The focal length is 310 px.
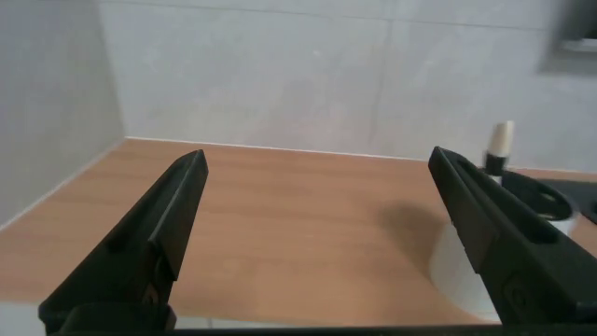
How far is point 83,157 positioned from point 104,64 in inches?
10.29

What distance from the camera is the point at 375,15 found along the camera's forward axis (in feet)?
2.433

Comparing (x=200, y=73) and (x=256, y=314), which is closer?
(x=256, y=314)

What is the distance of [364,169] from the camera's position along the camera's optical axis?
2.836 feet

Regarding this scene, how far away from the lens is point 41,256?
51.6cm

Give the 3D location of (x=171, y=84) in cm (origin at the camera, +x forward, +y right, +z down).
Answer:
(85.4, -36.2, -25.1)

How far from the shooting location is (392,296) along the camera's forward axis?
49.0 cm

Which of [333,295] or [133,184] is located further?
[133,184]

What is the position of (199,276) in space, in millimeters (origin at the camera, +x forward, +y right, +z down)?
(500, -165, 177)

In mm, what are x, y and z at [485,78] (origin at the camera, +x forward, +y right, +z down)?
(807, 518, -254)

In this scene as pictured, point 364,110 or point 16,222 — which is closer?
point 16,222

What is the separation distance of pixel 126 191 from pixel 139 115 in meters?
0.320

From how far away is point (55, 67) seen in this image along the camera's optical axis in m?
0.663

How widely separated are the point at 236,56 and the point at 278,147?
290mm

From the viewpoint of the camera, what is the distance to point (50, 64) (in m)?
0.649

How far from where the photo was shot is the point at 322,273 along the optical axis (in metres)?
0.524

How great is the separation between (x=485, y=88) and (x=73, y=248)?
1044mm

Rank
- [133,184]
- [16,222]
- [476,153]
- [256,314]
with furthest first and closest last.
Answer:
1. [476,153]
2. [133,184]
3. [16,222]
4. [256,314]

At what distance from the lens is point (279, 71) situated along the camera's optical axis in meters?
0.821

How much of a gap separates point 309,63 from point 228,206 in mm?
438

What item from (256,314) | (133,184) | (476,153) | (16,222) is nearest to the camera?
(256,314)

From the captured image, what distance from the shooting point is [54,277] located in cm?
47.9

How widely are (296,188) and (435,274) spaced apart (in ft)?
1.221
